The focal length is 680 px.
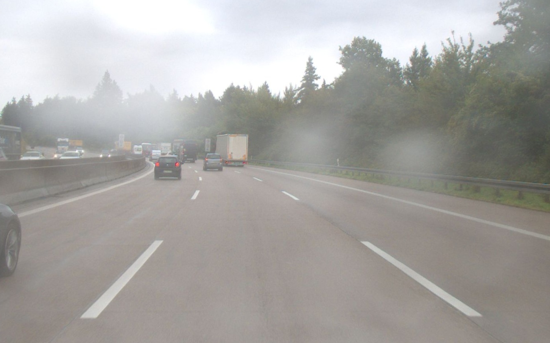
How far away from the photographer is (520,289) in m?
8.21

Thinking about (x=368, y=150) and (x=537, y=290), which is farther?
(x=368, y=150)

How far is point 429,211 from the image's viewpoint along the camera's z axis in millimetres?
19562

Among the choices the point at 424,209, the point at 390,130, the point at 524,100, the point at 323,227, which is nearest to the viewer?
the point at 323,227

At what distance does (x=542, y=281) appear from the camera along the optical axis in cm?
863

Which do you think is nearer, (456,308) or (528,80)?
(456,308)

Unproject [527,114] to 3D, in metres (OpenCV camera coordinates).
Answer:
(12.32, -2.66, 33.38)

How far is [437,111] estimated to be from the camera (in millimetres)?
52942

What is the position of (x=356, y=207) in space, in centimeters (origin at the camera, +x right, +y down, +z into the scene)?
(243, 105, 2059)

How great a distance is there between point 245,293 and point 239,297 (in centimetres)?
13

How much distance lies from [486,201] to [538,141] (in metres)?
10.2

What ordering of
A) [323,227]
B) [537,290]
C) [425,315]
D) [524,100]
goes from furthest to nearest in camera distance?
[524,100], [323,227], [537,290], [425,315]

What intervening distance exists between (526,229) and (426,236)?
315cm

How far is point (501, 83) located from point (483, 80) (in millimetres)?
5144

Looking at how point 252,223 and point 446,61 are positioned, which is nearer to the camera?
point 252,223

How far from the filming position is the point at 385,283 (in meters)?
8.45

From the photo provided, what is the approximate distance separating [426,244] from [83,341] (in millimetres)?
7788

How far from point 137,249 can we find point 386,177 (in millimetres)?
35696

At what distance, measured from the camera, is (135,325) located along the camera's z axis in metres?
6.24

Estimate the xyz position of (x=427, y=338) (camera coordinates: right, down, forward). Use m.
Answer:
(1.30, 1.36, 5.89)

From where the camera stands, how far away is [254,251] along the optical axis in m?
11.1

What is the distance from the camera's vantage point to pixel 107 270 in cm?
912

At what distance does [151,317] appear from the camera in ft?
21.6
